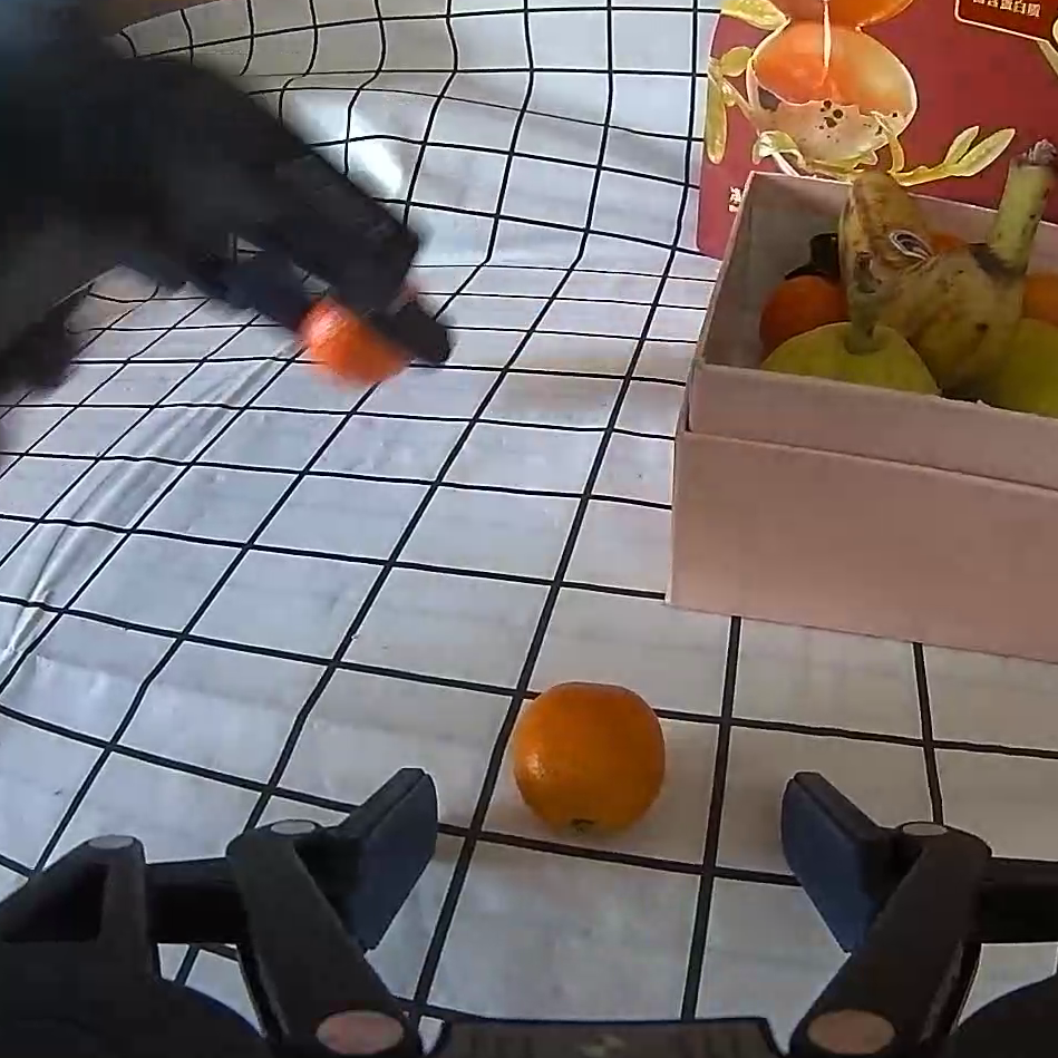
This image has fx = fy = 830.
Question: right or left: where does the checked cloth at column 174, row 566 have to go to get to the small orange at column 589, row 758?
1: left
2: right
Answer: 2

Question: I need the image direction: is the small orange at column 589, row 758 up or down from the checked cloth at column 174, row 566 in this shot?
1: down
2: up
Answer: 1

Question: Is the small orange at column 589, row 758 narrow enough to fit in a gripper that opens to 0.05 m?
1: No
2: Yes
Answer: 2

